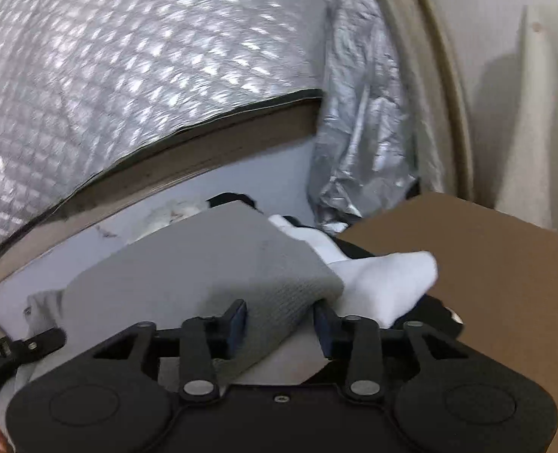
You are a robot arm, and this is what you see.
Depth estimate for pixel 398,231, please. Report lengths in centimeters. I'd say 54.8 centimetres.
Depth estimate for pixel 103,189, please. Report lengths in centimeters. I'd say 70.8 centimetres.
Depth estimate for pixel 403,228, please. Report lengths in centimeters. I'd say 55.3 centimetres.
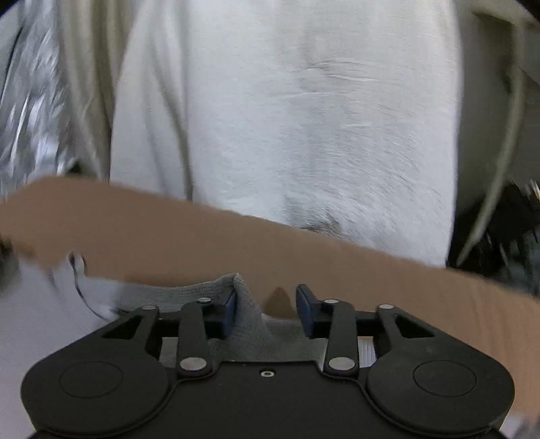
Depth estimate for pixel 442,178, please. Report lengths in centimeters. I'd say 34.5 centimetres.
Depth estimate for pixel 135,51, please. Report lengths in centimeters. I'd say 43.6 centimetres.
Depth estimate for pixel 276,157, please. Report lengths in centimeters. I'd say 38.7 centimetres.
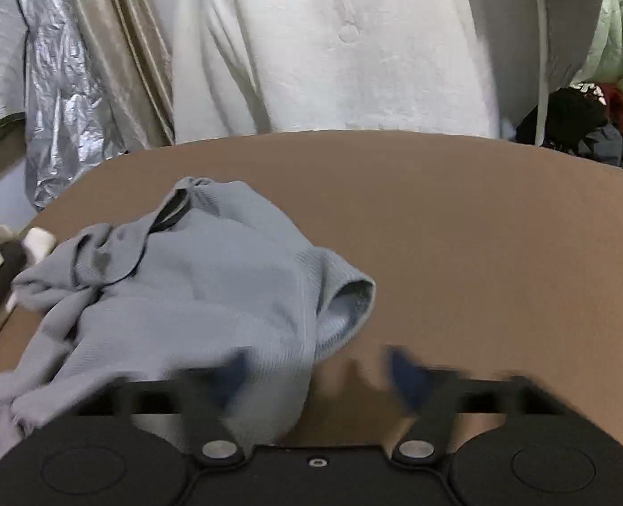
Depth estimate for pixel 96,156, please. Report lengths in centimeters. I'd say 99.4 centimetres.
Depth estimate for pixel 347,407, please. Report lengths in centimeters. I'd say 20.0 centimetres.
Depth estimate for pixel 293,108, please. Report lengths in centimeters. I'd say 66.9 centimetres.
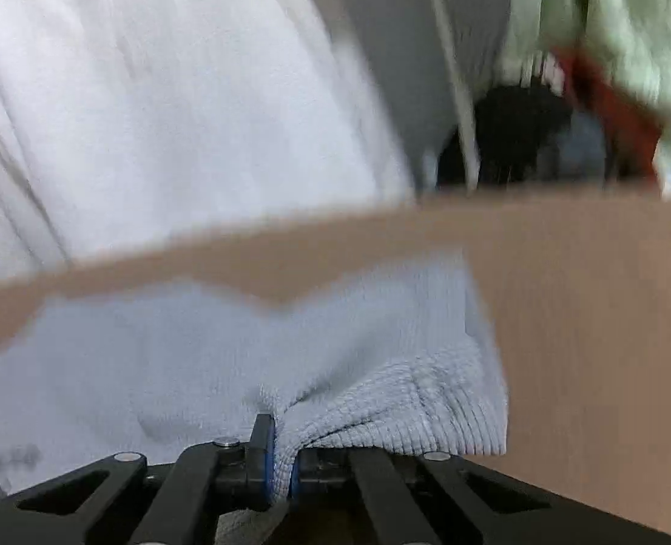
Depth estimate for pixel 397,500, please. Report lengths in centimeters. I'd say 7.1 centimetres.
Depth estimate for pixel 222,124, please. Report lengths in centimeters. I'd say 57.5 centimetres.
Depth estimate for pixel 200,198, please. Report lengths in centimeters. I'd say 60.4 centimetres.
